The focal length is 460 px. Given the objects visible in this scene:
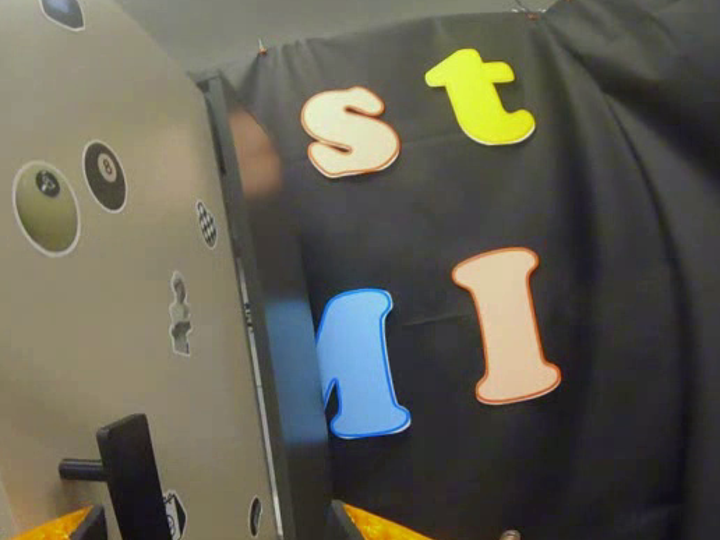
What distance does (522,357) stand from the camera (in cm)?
70.6

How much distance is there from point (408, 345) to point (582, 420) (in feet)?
1.131

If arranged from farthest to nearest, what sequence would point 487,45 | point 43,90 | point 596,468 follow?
point 487,45
point 596,468
point 43,90

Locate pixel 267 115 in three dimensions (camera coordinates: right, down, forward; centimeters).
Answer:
(-16.1, -35.3, 84.4)

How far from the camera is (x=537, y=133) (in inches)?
29.72

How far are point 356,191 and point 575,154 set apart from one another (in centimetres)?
41.4

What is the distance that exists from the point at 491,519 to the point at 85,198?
0.808 metres

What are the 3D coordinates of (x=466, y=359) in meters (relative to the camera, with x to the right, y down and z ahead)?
(0.179, 0.157, 0.720)

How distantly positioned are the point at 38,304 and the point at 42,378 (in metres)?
0.034

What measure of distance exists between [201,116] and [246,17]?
1438mm

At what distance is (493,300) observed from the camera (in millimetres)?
729

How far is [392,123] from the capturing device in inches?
31.73

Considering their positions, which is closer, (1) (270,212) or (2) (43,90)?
(2) (43,90)

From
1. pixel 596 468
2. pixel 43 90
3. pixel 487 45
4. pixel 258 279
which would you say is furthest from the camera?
pixel 487 45

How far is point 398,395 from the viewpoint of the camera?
72.6 cm

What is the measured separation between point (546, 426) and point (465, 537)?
0.265 metres

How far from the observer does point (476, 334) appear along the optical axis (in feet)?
2.378

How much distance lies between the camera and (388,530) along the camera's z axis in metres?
0.118

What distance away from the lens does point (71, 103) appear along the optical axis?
7.67 inches

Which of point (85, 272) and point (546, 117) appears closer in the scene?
point (85, 272)

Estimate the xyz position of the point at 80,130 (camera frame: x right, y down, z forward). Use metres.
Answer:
(-0.140, -0.092, 0.201)

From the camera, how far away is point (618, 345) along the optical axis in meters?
0.678

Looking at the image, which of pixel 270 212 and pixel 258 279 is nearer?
pixel 258 279
